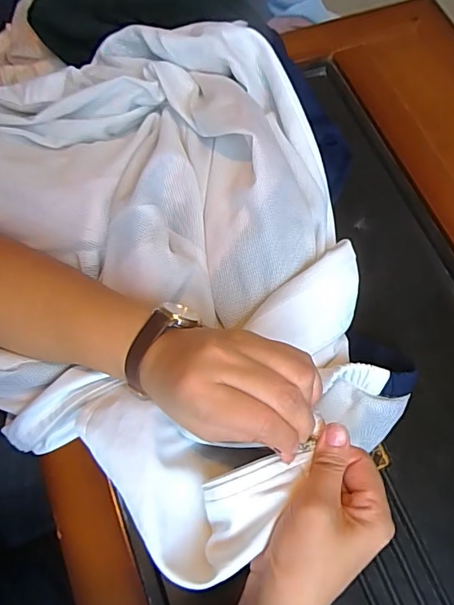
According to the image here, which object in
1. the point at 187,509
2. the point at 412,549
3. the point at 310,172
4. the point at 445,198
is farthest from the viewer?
the point at 445,198

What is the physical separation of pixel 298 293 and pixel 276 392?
5.43 inches

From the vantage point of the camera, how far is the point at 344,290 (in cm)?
39.9

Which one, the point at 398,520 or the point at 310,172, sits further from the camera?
the point at 310,172

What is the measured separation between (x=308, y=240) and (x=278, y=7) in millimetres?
541

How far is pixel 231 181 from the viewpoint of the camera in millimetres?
433

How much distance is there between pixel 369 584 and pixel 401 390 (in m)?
0.155

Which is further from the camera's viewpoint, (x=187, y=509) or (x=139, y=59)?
(x=139, y=59)

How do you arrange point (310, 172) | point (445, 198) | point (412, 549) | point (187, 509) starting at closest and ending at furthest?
1. point (187, 509)
2. point (412, 549)
3. point (310, 172)
4. point (445, 198)

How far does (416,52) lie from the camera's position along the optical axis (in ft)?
1.972

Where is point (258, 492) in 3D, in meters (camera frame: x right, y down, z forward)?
(0.020, 0.120, 0.294)

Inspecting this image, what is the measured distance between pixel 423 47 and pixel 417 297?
0.338 m

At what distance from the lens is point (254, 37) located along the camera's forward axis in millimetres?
467

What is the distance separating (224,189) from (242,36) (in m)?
0.147

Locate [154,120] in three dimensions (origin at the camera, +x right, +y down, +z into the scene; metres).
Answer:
(-0.070, -0.176, 0.492)

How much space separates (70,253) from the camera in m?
0.428

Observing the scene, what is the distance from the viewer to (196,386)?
0.265 meters

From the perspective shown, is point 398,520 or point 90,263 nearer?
point 398,520

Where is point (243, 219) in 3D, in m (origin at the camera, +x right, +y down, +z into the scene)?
(0.014, -0.067, 0.406)

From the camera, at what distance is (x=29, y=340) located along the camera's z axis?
0.381 meters

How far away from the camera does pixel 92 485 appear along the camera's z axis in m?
0.377

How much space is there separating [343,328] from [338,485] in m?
0.151

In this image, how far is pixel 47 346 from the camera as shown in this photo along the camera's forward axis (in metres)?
0.373
